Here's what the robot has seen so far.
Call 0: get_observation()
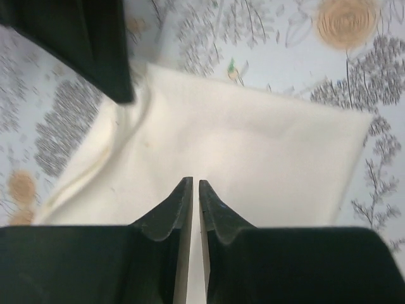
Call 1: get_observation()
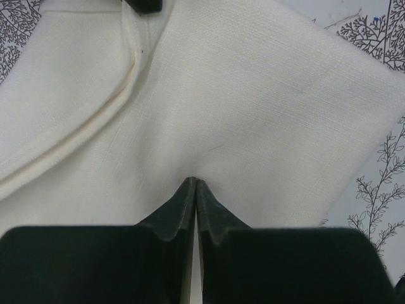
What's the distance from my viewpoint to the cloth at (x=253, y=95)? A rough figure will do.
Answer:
It's roughly 13cm from the lens.
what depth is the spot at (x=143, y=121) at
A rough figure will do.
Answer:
The camera is 14cm from the spot at (x=143, y=121).
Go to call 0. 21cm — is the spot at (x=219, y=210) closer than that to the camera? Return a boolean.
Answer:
true
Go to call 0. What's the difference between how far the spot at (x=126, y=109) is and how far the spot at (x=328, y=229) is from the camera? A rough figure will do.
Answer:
It's 17cm deeper.
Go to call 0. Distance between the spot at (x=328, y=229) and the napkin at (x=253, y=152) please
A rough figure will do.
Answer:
That's roughly 17cm.
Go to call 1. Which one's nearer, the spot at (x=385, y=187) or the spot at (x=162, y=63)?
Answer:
The spot at (x=162, y=63) is the nearer one.
